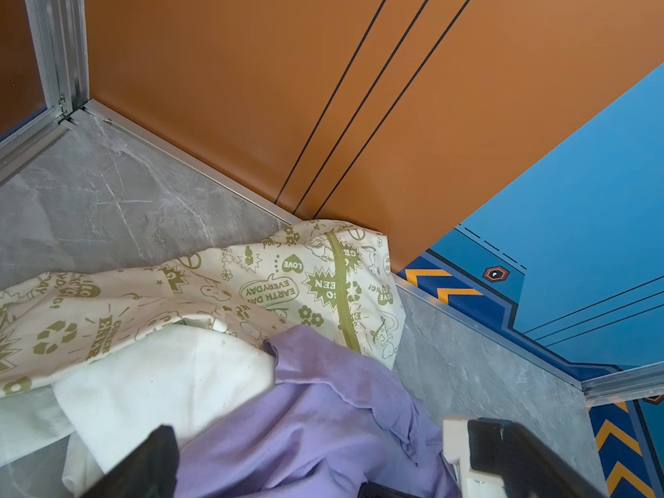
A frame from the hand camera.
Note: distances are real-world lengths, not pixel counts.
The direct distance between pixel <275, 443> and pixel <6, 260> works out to 353 millimetres.
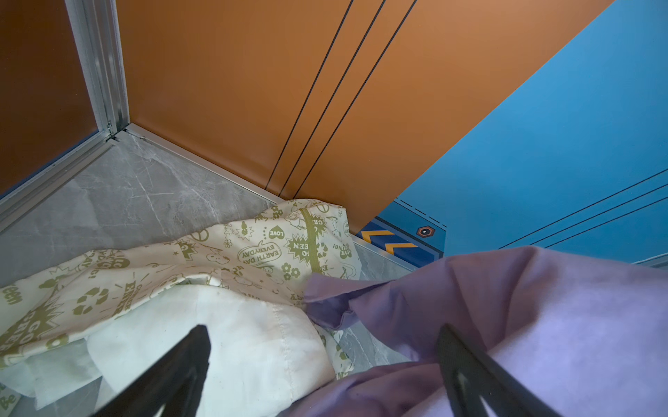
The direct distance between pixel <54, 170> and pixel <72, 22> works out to 229 millimetres.
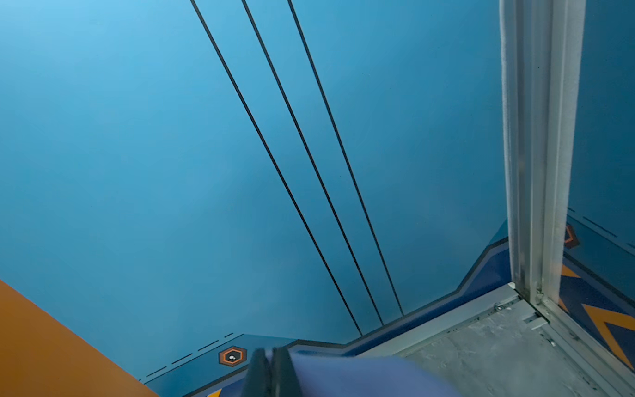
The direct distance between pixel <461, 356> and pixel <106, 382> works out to 510 millimetres.
